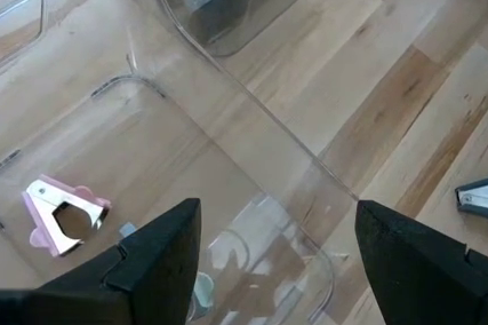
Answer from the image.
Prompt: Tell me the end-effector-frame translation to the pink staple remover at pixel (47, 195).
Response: 0.143 m left / 0.050 m down / 0.124 m forward.

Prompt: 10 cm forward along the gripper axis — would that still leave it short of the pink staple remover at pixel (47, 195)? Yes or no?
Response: Yes.

